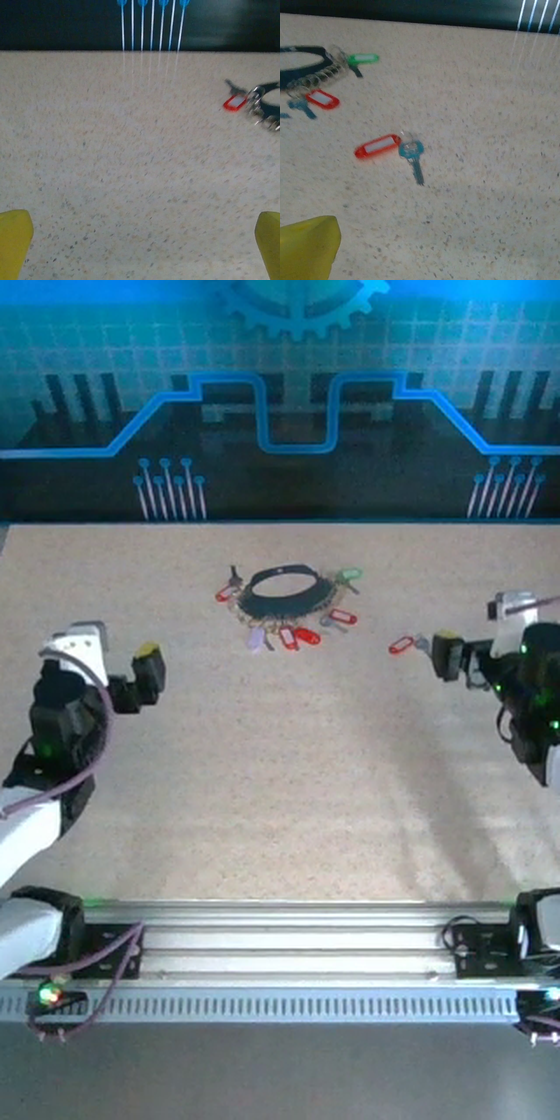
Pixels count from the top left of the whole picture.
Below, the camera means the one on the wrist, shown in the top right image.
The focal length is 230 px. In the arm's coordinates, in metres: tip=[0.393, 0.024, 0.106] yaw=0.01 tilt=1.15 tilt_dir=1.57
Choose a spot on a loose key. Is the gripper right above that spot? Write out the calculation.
Loose key: at (411, 151)
Spot straight below the gripper: (449, 273)
Error right in the picture ≈ -0.038 m
Error up in the picture ≈ 0.110 m
Picture right, in the arm's axes = (cos(yaw), sin(yaw)) = (cos(0.01), sin(0.01)) = (1.000, 0.010)
Picture up, in the arm's axes = (-sin(yaw), cos(yaw)) = (-0.010, 1.000)
Move = error right * picture right + error up * picture up = -0.038 * (1.000, 0.010) + 0.110 * (-0.010, 1.000) = (-0.039, 0.110) m
New position = tip + move = (0.393, 0.024) + (-0.039, 0.110) = (0.354, 0.134) m
Length of the move = sqrt((-0.039)^2 + 0.110^2) = 0.117 m
Lined up (within 0.02 m)? 0.117 >= 0.02, so no
